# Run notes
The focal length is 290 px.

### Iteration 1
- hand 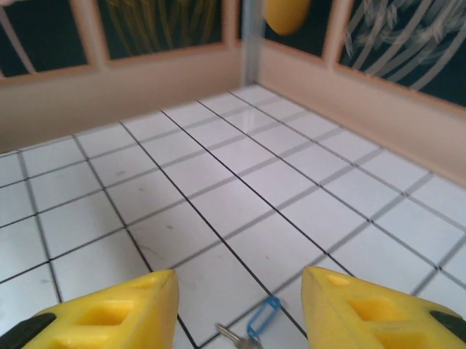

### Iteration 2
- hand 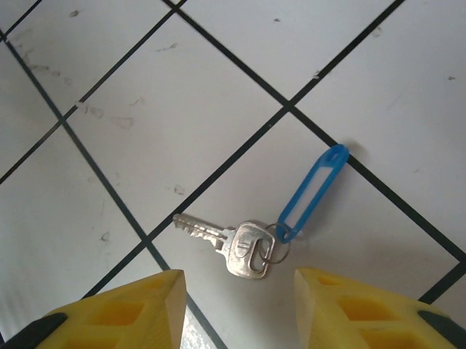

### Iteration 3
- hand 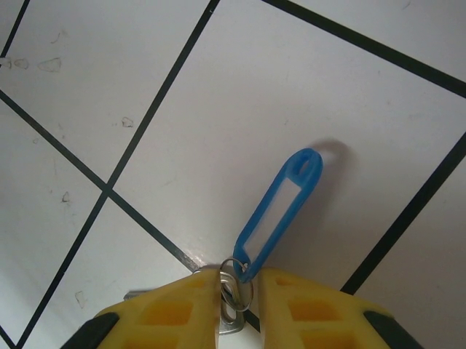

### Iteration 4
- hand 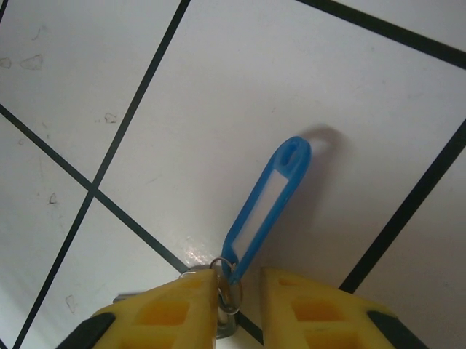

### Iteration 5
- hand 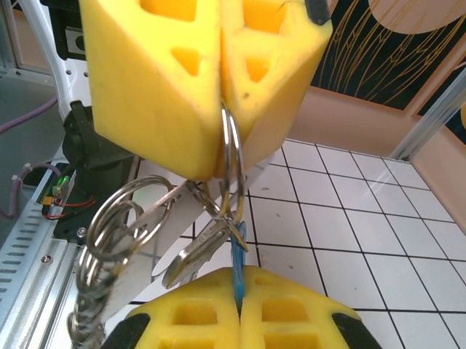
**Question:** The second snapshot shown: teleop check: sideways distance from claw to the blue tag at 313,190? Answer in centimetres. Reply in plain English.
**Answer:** The horizontal offset in the image from the tool tip to the blue tag at 313,190 is 3.5 cm right.

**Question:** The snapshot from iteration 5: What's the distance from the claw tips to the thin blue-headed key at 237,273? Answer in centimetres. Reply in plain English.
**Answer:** The thin blue-headed key at 237,273 lies roughly 1.6 cm from the fingertips.

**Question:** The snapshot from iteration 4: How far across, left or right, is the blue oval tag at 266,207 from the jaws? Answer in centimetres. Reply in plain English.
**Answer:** Taken left-right from the claw, the blue oval tag at 266,207 is located 0.9 cm right.

